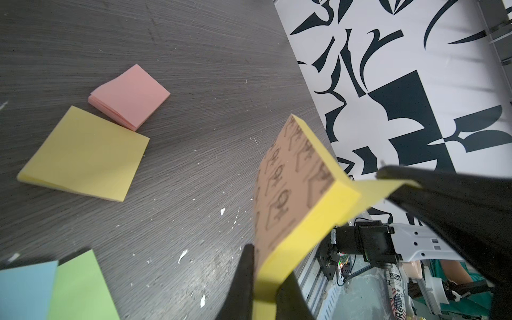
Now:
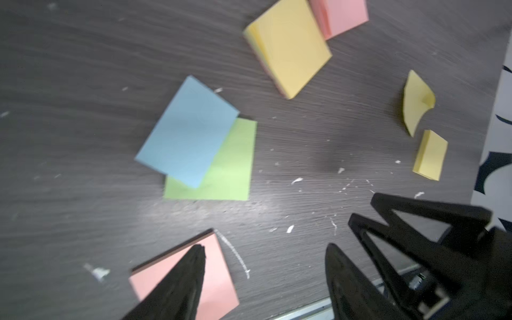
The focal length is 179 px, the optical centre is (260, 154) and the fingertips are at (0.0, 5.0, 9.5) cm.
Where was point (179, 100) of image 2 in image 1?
out of view
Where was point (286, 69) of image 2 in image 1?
[100, 181]
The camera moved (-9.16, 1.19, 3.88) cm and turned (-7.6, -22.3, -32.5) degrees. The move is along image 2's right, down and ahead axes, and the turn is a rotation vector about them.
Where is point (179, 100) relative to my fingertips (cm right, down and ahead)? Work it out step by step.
In image 1: out of view, so can't triangulate
Depth by eye ~ 14.6 cm
Right of the camera ~ -6.7 cm
Down from the camera ~ -4.1 cm
Offset = (right, down, depth) - fingertips = (-6.7, -4.1, 14.6) - (0.0, 5.0, 9.5) = (-6.7, -9.1, 5.1) cm
Between the fingers? no
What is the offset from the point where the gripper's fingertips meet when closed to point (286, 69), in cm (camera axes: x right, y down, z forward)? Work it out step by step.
In image 1: (100, 181)
Lens distortion: small
With the camera's turn undone = (100, 181) rotated by (7.6, 22.3, 32.5) degrees = (206, 99)
Shift in x = 206 - 286 = -80 px
Pixels from centre = 206 - 260 = -54 px
Depth = (focal length * move right - pixels from centre * move ahead) / shift = (179 * (-9.16) - (-54) * 3.88) / (-80) = (-1639.64 - (-209.52)) / (-80) = -1430.12 / (-80) = 17.9 cm
Right of the camera ~ 2.5 cm
Down from the camera ~ -7.9 cm
Offset = (right, down, depth) - fingertips = (2.5, -7.9, 17.9) - (0.0, 5.0, 9.5) = (2.5, -12.9, 8.4) cm
Between the fingers? no
